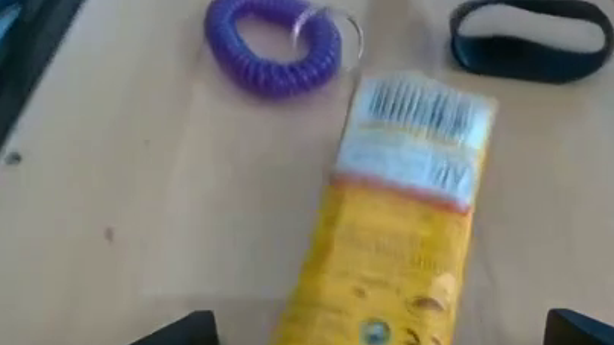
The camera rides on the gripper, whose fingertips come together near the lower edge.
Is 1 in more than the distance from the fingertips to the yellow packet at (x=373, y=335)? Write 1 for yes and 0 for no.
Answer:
1
